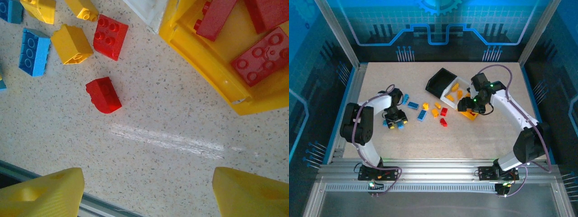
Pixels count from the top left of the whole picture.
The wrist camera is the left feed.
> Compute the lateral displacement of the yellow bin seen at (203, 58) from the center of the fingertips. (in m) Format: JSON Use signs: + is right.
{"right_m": 0.053}
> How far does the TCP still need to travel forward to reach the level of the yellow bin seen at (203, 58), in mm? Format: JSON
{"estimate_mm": 101}
